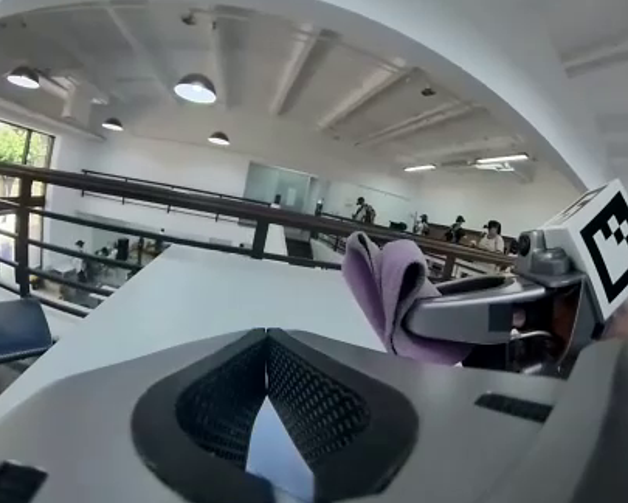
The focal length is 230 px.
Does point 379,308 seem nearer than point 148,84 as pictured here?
Yes

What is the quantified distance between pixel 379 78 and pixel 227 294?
4.917 m

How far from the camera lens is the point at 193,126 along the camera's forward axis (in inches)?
205.28

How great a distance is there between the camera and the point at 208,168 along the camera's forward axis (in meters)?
5.711

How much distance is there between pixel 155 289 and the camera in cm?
50.3

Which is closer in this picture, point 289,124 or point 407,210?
point 289,124

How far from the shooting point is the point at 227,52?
3.261m

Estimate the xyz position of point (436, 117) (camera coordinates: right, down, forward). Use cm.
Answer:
(279.2, -278.0, 448.8)

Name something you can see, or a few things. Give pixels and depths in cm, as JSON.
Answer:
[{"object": "cloth", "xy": [388, 286], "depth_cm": 17.5}]

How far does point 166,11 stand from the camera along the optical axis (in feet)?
6.276

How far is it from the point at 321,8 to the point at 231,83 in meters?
4.632

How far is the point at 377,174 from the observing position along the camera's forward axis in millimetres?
7223

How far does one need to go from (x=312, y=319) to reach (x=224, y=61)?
5.069 meters

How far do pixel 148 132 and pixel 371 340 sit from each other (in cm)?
714.2

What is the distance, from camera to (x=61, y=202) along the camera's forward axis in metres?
3.905

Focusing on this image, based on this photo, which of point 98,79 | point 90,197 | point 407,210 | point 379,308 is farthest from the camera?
point 407,210

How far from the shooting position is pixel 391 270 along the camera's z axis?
0.563ft

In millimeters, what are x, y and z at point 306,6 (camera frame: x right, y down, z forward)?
(35, -1406, 944)
